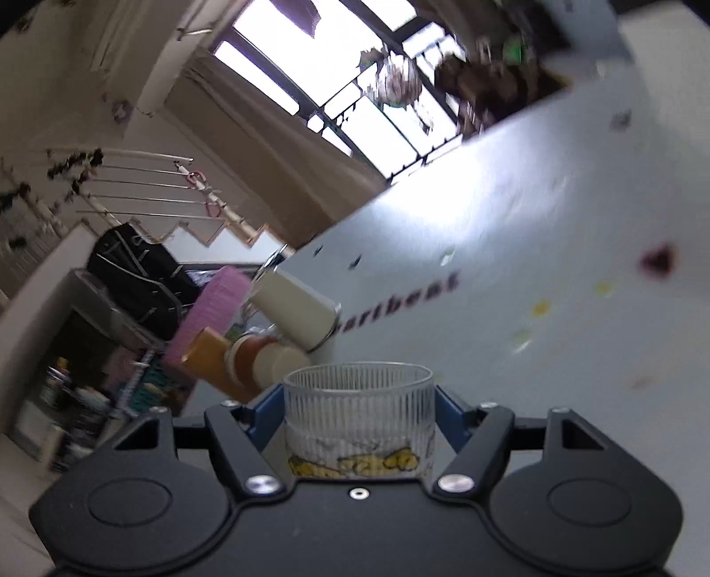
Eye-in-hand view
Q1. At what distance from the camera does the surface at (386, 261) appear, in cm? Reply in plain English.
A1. From where the picture was taken, the surface at (386, 261) is about 40.7 cm away.

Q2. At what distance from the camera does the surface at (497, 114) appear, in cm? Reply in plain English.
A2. From where the picture was taken, the surface at (497, 114) is about 117.4 cm away.

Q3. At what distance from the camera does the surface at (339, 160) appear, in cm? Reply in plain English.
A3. From where the picture was taken, the surface at (339, 160) is about 242.1 cm away.

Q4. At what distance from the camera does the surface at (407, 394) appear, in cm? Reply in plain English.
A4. From where the picture was taken, the surface at (407, 394) is about 11.1 cm away.

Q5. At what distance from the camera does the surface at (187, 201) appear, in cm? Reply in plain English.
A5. From where the picture was taken, the surface at (187, 201) is about 180.3 cm away.

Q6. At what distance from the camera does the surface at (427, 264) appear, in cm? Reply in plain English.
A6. From where the picture was taken, the surface at (427, 264) is about 33.7 cm away.

